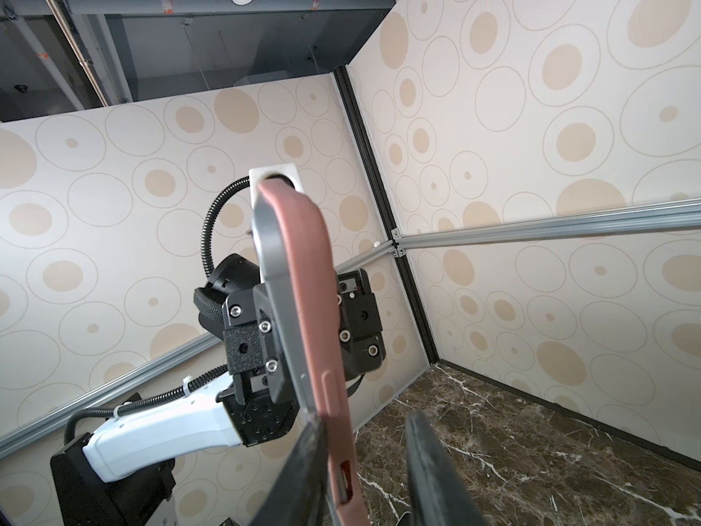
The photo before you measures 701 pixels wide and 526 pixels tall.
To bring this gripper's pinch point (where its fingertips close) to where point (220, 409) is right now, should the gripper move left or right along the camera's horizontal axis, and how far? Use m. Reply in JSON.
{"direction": "left", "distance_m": 0.125}

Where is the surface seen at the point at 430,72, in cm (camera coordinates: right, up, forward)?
(18.1, 39.8, 64.7)

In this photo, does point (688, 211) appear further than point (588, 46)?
No

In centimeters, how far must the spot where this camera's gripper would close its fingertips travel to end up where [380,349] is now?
10.8

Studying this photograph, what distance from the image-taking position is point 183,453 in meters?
0.303

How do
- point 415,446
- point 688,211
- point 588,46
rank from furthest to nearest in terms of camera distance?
1. point 588,46
2. point 688,211
3. point 415,446

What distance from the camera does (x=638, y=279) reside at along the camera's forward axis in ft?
1.549

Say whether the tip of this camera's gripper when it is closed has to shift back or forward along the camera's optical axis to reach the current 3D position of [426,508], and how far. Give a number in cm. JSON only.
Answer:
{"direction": "back", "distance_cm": 3.1}

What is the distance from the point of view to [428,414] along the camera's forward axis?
0.809 metres

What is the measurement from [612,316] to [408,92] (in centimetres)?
62.8

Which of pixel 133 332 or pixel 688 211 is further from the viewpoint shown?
pixel 133 332

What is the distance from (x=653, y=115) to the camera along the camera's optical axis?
38.4 centimetres

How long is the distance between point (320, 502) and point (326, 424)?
0.017 meters

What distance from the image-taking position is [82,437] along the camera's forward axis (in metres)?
0.329

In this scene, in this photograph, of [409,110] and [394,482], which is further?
[409,110]

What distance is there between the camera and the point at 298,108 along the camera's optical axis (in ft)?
2.744

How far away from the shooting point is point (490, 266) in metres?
0.714

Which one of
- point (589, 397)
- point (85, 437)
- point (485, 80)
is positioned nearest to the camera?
point (85, 437)

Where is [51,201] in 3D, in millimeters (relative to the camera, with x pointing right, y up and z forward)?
(-585, 112, 609)

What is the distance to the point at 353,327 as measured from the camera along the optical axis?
0.204m

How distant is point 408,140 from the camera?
30.69 inches

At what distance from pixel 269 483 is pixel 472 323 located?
2.285 ft

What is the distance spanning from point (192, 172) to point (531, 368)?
952mm

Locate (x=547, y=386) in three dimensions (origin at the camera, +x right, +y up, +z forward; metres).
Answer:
(0.492, -0.287, 0.705)

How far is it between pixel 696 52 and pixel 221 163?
84.8 centimetres

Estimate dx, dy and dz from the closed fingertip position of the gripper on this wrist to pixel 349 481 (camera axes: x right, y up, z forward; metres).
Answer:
(-0.006, -0.021, 0.007)

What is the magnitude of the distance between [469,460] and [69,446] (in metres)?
0.679
